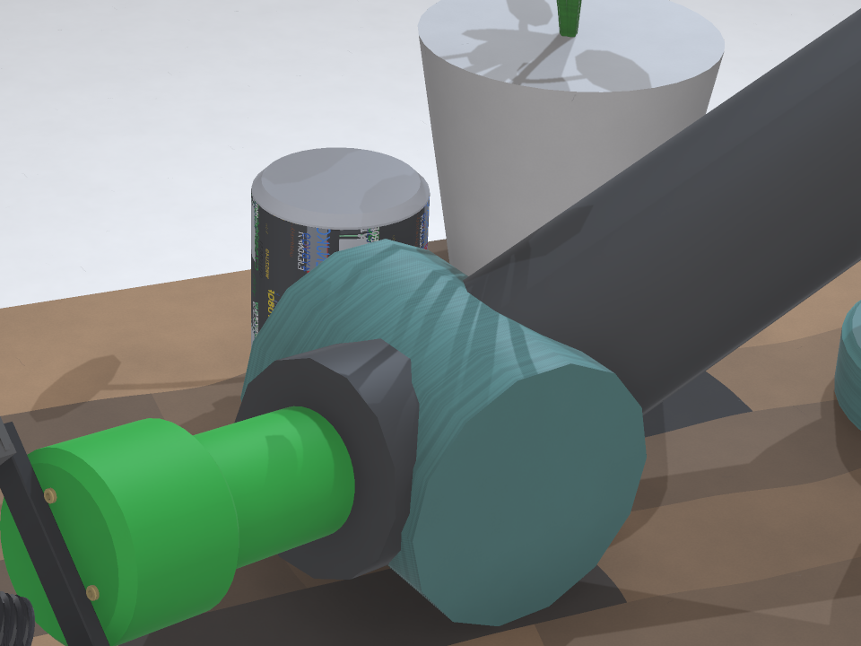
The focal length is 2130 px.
Question: How far from the camera would you say pixel (726, 506) is? I need it in meters. Answer in a sentence.
Answer: As far as I can tell, pixel (726, 506) is 0.88m from the camera.

Question: Along the viewing direction, how far away is pixel (1, 298)? I need it in meters. Answer in a sentence.
Answer: The distance between the lens and pixel (1, 298) is 2.64m.

Question: What distance is pixel (186, 145) from the camera at? I need it in meters. Answer in a sentence.
Answer: The distance between the camera and pixel (186, 145) comes out to 3.07m.

Question: Is pixel (736, 46) or pixel (569, 577) the nearer one? Answer in a sentence.
Answer: Comparing pixel (736, 46) and pixel (569, 577), the smaller distance from the camera belongs to pixel (569, 577).

Question: Estimate the camera's range to pixel (272, 56). I need it in meters. Answer in a sentence.
Answer: From the viewpoint of this photo, pixel (272, 56) is 3.39m away.

Question: How far are pixel (736, 46) and pixel (726, 506) from each other? I need it in meters. Tell me briefly.
Answer: Straight-line distance, pixel (736, 46) to pixel (726, 506): 2.72m.

